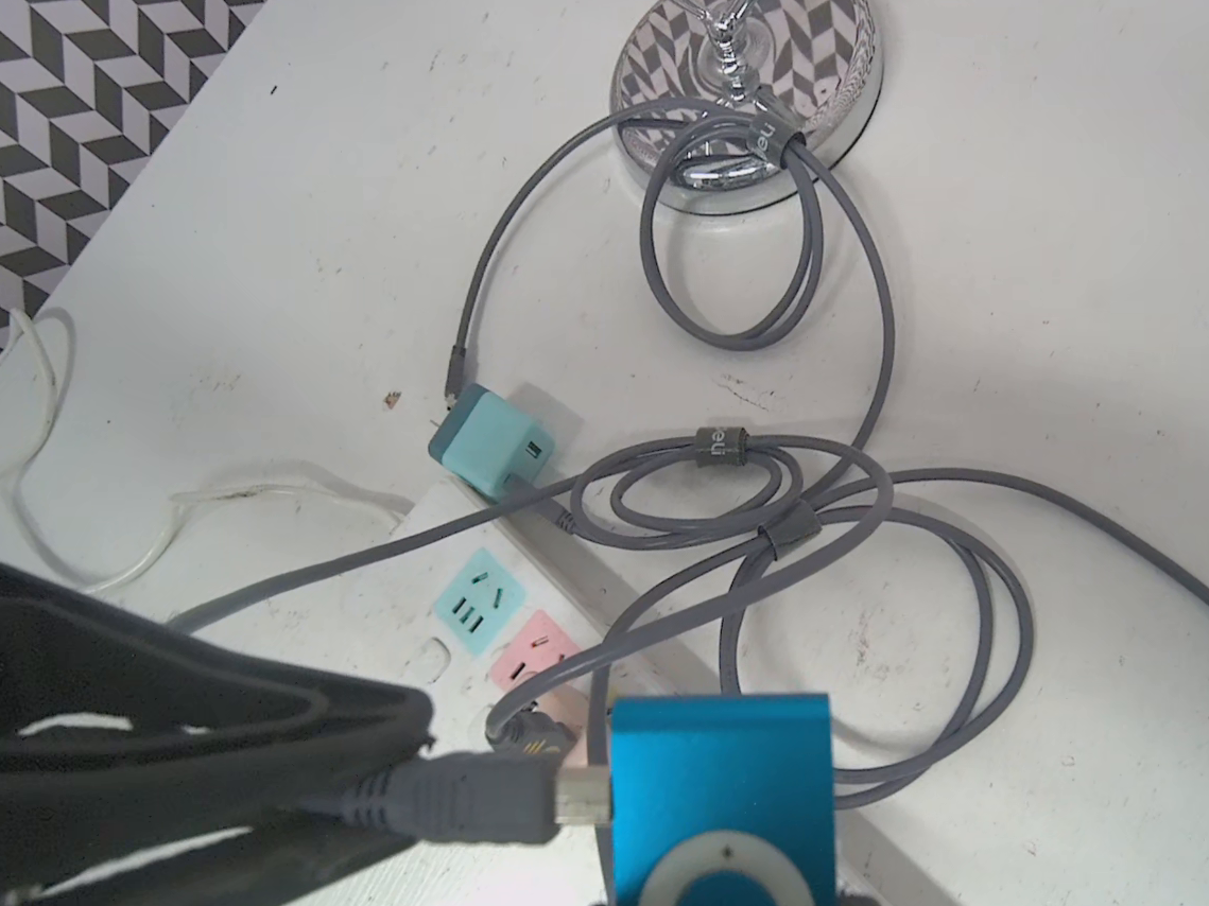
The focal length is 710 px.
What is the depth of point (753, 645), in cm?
30.0
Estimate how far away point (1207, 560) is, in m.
0.267
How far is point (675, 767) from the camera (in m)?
0.096
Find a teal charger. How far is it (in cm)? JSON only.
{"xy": [489, 443], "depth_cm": 33.6}
